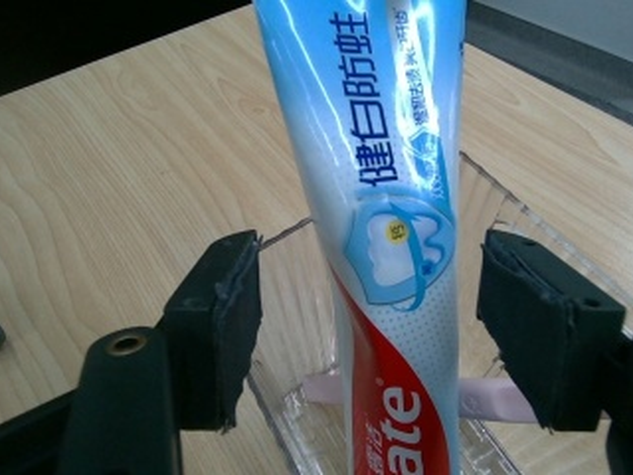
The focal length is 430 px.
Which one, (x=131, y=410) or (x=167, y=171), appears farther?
(x=167, y=171)

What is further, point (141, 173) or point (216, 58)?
point (216, 58)

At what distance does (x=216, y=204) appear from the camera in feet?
0.933

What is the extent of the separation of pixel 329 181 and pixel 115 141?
0.280m

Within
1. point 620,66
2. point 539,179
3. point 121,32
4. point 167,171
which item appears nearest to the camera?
point 539,179

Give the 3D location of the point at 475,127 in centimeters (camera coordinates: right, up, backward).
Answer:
(11.9, 8.2, -31.5)

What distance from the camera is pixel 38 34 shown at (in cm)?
54.1

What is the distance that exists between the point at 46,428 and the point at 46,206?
276 millimetres

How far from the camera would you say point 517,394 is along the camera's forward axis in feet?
0.392

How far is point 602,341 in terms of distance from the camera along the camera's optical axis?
0.067 m

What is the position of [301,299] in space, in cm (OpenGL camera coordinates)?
(-0.5, -2.3, -15.7)

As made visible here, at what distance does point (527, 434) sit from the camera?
7.35 inches

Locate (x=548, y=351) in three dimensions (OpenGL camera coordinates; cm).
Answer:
(4.1, -2.0, -7.3)

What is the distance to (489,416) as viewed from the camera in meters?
0.124

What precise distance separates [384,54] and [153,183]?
0.236 m

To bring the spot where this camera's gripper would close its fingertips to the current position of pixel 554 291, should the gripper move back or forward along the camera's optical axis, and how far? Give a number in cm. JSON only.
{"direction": "back", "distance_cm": 3.9}

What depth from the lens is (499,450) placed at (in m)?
0.184

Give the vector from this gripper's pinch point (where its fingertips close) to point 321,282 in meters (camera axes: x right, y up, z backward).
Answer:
(-0.011, -0.010, -0.046)

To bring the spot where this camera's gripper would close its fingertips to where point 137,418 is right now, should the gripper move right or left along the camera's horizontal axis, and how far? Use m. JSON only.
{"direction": "left", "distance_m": 0.035}

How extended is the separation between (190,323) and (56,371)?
19.7cm

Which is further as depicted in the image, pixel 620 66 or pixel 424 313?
pixel 620 66

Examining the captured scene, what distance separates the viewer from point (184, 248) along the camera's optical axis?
0.264 metres

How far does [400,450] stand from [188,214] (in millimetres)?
210

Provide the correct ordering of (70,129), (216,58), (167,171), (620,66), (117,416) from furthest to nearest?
(620,66) > (216,58) > (70,129) > (167,171) > (117,416)

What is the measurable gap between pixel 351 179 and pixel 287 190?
0.187 m

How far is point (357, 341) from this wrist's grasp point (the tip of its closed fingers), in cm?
2.1

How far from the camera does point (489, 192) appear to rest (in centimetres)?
12.3
